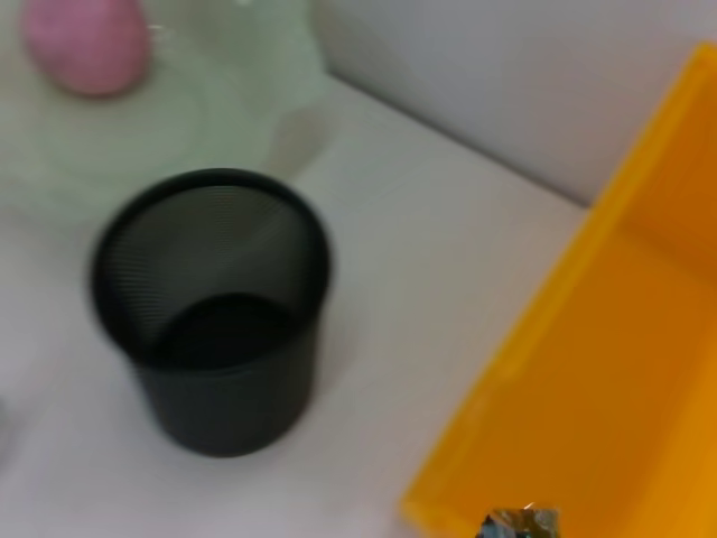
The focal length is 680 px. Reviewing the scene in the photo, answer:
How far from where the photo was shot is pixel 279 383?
0.258 meters

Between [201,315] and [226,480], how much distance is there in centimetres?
7.8

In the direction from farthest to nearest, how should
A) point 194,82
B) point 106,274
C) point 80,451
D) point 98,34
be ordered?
point 194,82 > point 98,34 > point 80,451 > point 106,274

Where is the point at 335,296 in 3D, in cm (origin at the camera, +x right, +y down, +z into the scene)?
(-1.6, 1.4, 35.0)

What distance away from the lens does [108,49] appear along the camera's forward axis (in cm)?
36.3

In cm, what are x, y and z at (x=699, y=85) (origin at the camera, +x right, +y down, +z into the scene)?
(14.4, -7.9, 29.5)

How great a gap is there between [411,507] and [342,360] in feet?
0.347

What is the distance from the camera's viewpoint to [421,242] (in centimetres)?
37.0

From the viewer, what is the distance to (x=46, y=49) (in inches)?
14.79

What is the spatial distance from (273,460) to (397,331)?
0.285 feet

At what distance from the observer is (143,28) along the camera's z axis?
36.6 cm

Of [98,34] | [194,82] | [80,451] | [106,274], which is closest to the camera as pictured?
[106,274]

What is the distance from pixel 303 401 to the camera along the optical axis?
305 millimetres

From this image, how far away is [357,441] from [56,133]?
0.241 metres

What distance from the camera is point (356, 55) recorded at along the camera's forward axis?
41.8 cm

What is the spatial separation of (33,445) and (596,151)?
0.314m

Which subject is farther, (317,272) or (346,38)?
(346,38)

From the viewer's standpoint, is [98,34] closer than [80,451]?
No

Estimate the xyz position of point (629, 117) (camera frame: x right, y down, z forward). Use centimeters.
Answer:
(13.2, -7.7, 34.3)

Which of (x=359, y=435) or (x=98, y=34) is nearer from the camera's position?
(x=359, y=435)

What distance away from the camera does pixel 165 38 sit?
41.3 centimetres

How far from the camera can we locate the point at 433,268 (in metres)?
0.362

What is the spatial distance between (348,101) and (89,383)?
219 millimetres
